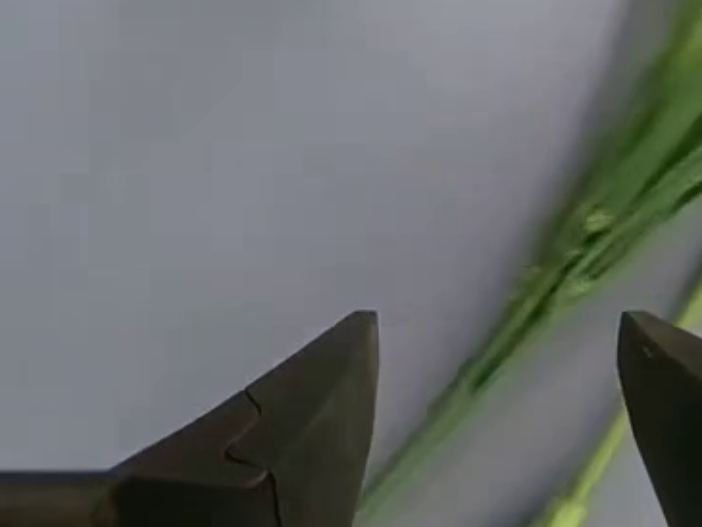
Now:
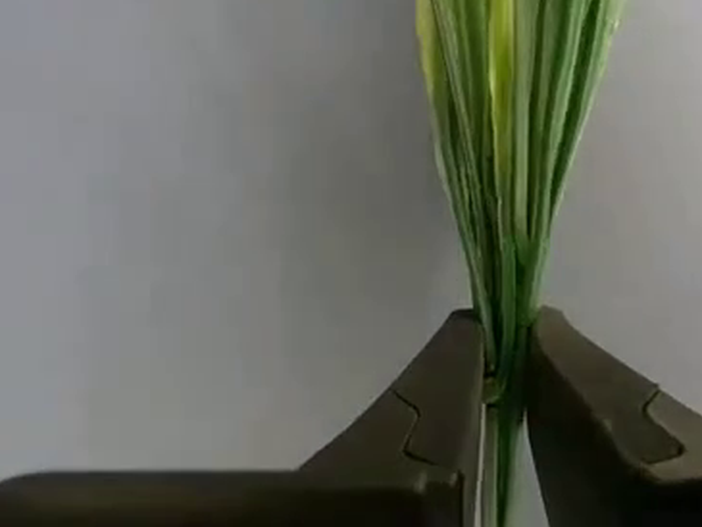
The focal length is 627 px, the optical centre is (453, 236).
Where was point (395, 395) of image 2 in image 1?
on the gripper
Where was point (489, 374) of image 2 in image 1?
on the gripper
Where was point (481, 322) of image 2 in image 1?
on the gripper
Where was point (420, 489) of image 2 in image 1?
on the gripper
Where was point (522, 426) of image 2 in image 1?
on the gripper
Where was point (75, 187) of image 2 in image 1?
out of view
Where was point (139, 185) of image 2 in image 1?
out of view
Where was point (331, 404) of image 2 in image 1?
out of view
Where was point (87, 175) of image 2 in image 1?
out of view
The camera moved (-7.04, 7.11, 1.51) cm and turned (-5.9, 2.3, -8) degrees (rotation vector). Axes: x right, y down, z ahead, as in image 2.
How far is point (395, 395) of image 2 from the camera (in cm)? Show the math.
Same point in image 1: it moves with the camera, so can't triangulate
Depth by eye: about 7.3 cm
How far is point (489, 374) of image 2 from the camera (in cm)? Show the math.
Same point in image 1: it moves with the camera, so can't triangulate
Depth by eye: about 10.2 cm
